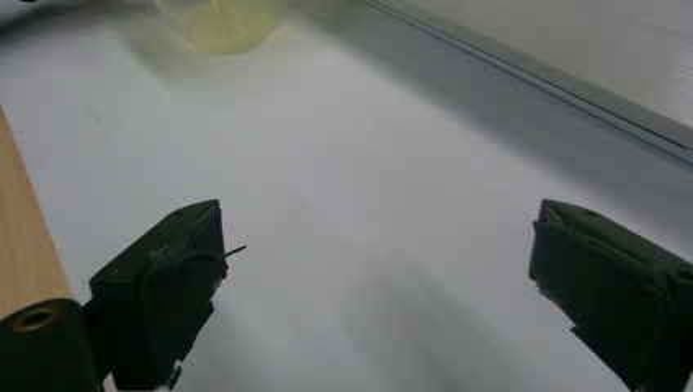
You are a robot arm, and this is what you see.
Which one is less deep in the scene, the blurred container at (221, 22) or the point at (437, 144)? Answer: The point at (437, 144).
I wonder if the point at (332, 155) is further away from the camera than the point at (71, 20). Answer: No.
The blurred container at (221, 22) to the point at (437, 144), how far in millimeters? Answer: 193 millimeters.
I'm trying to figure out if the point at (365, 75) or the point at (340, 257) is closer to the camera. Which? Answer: The point at (340, 257).
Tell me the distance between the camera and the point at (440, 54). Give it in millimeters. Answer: 221 millimeters.
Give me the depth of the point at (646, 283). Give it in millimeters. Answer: 62 millimeters.
